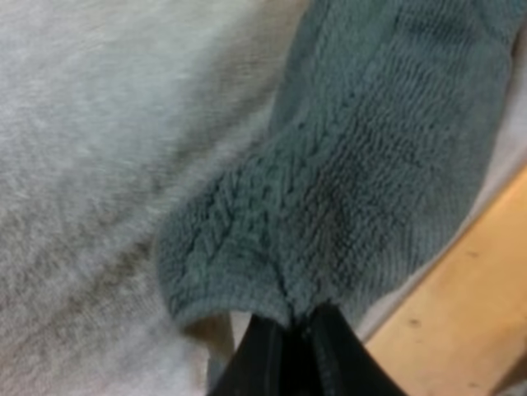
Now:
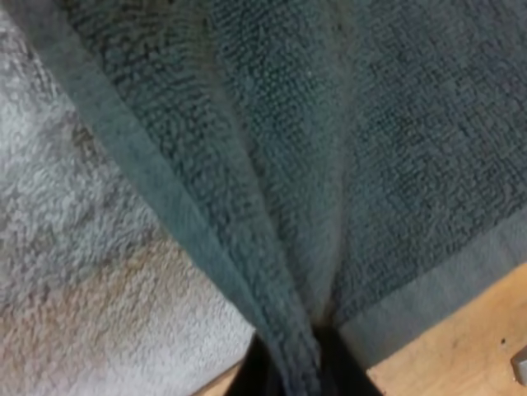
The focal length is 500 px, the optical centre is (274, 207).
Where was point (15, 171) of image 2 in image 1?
[139, 349]
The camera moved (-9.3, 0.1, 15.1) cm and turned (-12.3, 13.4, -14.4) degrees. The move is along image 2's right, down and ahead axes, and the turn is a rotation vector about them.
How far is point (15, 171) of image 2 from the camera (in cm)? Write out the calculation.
In image 1: (139, 349)
Lens distortion: small
Without the rotation = (139, 349) rotated by (12.3, -13.4, 14.4) degrees = (-11, 192)
Disparity in x = -11 − 15 = -26 px
Pixels from centre = -11 − 274 = -285 px
Depth = (focal length × move right − pixels from centre × move ahead) / disparity = (500 × (-9.3) − (-285) × 15.1) / (-26) = (-4650 − (-4303.5)) / (-26) = -346.5 / (-26) = 13.3 cm
